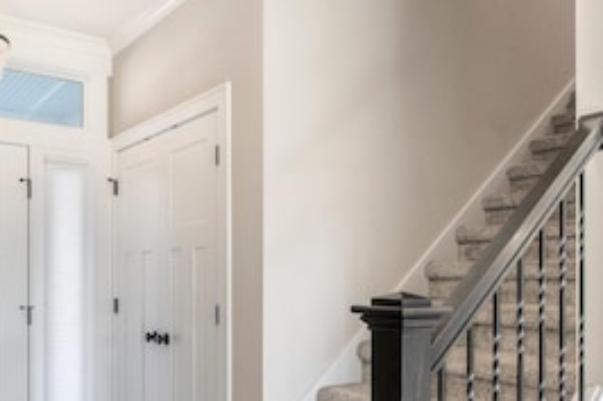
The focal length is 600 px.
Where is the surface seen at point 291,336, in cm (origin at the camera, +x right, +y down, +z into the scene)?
(-6, 63, 269)

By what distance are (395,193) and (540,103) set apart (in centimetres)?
115

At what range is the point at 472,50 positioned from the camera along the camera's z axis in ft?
12.2

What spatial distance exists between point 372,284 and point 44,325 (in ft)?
6.57

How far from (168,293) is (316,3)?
5.29 ft

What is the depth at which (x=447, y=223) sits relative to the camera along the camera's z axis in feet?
11.5

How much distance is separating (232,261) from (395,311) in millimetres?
1598

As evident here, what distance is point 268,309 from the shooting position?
2.62m

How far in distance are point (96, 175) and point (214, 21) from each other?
4.35 feet

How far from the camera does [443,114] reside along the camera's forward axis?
3582 millimetres

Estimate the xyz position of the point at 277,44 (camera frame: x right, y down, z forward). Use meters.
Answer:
(-0.13, -0.66, 2.79)

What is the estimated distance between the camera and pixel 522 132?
3.74 metres

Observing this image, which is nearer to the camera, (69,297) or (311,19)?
(311,19)

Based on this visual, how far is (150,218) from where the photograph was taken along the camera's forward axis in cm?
340

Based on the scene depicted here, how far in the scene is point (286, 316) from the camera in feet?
8.81

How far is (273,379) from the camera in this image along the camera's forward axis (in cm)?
259

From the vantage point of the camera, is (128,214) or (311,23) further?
(128,214)

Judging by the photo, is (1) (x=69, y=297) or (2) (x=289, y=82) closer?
(2) (x=289, y=82)

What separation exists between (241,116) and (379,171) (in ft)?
2.61

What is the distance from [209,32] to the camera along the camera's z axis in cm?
311

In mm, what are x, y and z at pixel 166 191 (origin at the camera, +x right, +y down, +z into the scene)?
(-759, -36, 3288)
